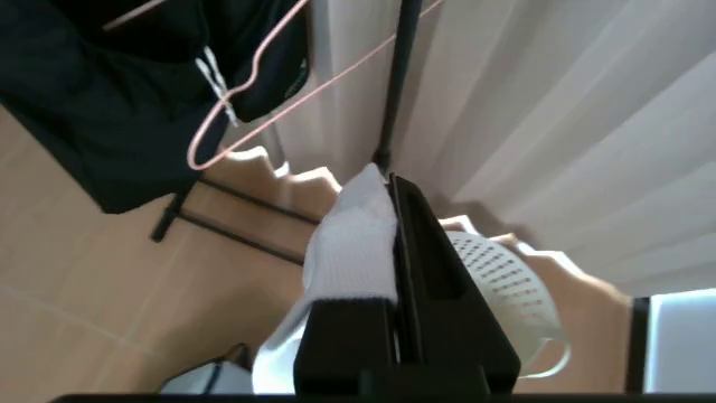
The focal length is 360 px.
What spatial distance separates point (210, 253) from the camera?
4.492 feet

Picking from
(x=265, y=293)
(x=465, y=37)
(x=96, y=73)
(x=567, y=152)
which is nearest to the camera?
(x=96, y=73)

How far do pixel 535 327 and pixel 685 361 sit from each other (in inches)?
18.45

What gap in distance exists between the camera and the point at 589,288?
1409 millimetres

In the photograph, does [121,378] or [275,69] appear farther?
[121,378]

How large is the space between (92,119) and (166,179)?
0.185 m

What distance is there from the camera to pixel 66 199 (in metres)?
1.412

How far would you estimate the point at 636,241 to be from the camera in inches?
41.42

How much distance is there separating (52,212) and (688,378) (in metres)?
2.218

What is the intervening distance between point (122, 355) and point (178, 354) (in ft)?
0.606

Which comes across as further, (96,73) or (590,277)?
(590,277)

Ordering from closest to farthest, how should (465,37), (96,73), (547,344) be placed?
(96,73)
(465,37)
(547,344)

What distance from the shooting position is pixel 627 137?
71.9 centimetres

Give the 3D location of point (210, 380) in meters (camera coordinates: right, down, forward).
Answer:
(-0.398, 0.477, 0.983)

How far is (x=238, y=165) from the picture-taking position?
151.9 centimetres

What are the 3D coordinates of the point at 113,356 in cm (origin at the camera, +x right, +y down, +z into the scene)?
(-82.2, 51.4, 121.6)

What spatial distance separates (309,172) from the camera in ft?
4.874

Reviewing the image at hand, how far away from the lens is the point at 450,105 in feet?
2.964

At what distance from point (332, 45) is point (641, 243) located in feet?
3.353

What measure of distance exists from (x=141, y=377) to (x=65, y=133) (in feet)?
3.221

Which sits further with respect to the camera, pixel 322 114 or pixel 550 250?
pixel 550 250

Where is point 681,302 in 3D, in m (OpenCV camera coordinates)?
(1.046, 0.320, 1.176)

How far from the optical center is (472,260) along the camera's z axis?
1.260m
